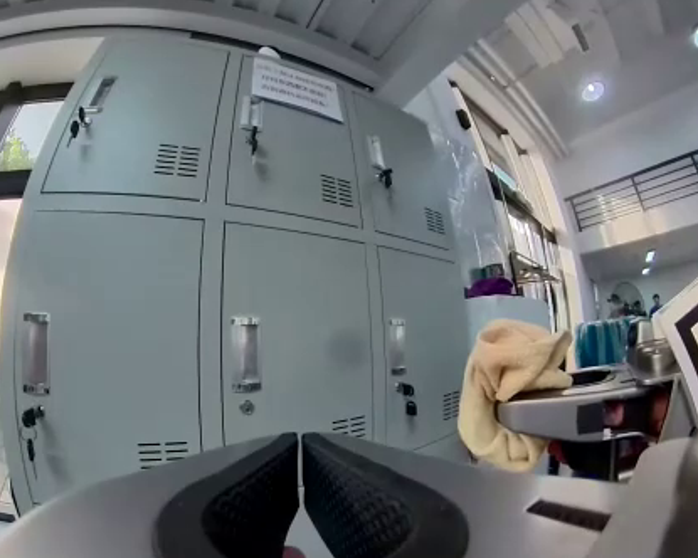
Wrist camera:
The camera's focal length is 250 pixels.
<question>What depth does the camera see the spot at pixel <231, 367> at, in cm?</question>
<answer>30.5 cm</answer>
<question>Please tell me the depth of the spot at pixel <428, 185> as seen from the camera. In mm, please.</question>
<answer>682 mm</answer>
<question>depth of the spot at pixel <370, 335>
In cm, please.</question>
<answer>45.3 cm</answer>
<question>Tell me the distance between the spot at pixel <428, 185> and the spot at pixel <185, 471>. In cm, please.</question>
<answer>74.9 cm</answer>
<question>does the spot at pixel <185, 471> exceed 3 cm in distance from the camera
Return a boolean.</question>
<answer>true</answer>
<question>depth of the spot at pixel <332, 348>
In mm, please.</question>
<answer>402 mm</answer>
